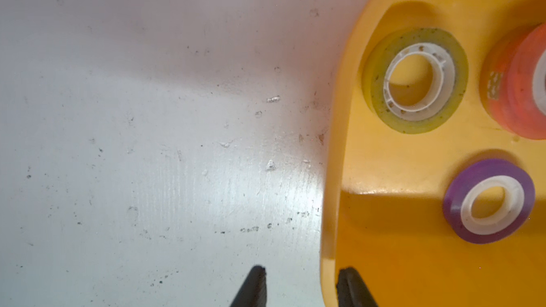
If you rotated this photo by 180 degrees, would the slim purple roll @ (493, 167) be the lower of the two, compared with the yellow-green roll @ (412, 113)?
no
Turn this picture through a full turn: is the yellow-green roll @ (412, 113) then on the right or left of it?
right
